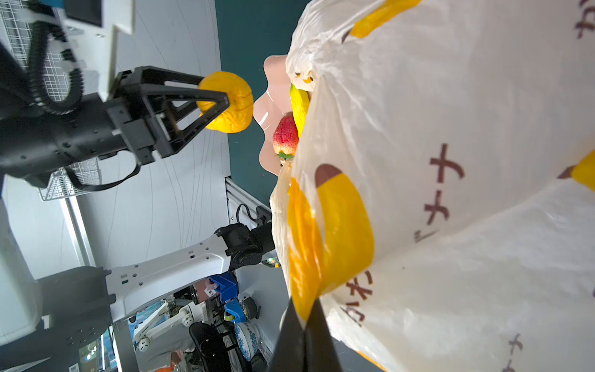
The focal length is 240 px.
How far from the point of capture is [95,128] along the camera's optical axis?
0.767 feet

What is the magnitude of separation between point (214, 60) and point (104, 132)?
58.9 centimetres

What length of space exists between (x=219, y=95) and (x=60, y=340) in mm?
382

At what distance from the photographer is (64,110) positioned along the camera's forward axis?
0.718 feet

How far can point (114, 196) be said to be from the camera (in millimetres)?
689

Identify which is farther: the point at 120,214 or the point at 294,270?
the point at 120,214

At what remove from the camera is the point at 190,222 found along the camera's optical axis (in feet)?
2.781

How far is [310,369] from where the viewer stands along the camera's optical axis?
64 millimetres

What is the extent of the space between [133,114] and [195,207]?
64.3cm

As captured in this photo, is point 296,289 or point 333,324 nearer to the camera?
point 296,289

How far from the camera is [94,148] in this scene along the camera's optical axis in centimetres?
24.5

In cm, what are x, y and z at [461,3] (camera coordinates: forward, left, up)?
(7.6, -5.5, 5.8)

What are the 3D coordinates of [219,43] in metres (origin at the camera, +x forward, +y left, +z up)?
(0.687, 0.226, 0.390)

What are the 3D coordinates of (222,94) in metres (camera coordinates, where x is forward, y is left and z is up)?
(0.261, 0.082, 0.095)

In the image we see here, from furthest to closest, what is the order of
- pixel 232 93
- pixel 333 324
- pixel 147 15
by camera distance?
1. pixel 147 15
2. pixel 232 93
3. pixel 333 324

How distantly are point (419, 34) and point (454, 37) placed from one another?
0.037 ft

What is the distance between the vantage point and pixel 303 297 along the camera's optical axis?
0.081 meters

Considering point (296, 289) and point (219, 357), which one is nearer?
point (296, 289)

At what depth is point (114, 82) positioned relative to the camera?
0.223m

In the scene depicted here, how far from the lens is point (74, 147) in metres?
0.236

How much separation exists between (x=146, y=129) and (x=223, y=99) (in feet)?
0.262

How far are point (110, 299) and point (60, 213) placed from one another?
42.1cm

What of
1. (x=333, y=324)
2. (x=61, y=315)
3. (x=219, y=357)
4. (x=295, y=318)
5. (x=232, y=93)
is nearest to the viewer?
(x=295, y=318)
